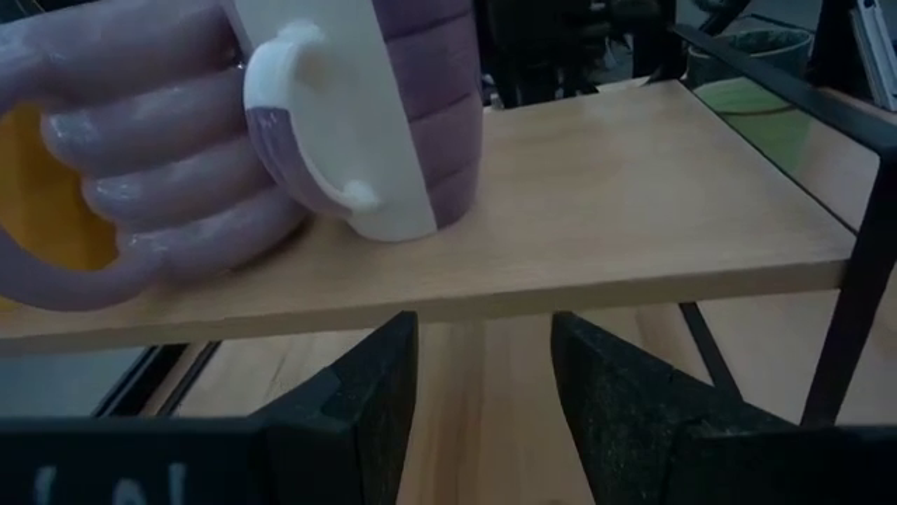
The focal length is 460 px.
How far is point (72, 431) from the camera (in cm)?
3.4
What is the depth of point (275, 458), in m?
0.04
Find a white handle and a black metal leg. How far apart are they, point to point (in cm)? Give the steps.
White handle: at (290, 126), depth ≈ 12.1 cm
Black metal leg: at (871, 265), depth ≈ 12.8 cm
Difference in the image plane ≈ 16.7 cm
Depth difference = 12.8 − 12.1 = 0.7 cm
Straight-line distance = √(difference in the image plane² + depth difference²) = √(16.7² + 0.7²) = 16.7 cm
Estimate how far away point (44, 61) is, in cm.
13.7
